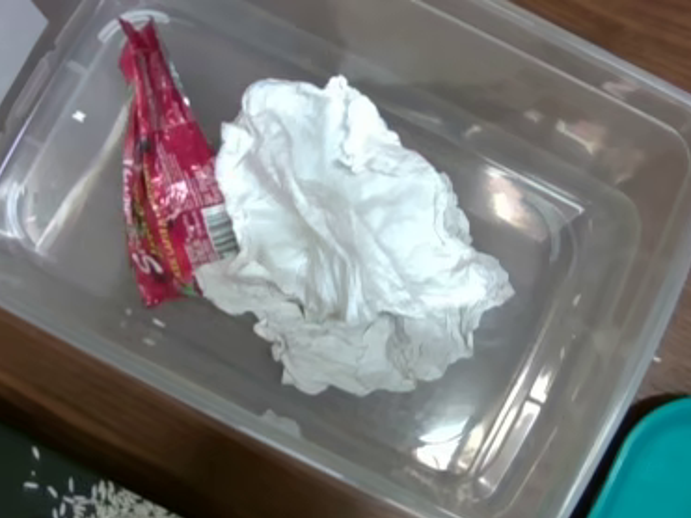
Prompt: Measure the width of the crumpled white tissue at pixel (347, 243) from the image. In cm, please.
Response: about 11.6 cm

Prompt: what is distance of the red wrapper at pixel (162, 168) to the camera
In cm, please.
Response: about 30.0 cm

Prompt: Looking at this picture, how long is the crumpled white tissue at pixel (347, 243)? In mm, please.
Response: about 163 mm

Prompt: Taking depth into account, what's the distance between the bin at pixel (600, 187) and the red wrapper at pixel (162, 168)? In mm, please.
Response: about 229 mm

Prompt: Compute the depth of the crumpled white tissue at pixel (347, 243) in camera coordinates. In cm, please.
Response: about 29.0 cm

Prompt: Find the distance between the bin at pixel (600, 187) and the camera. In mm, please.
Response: about 324 mm

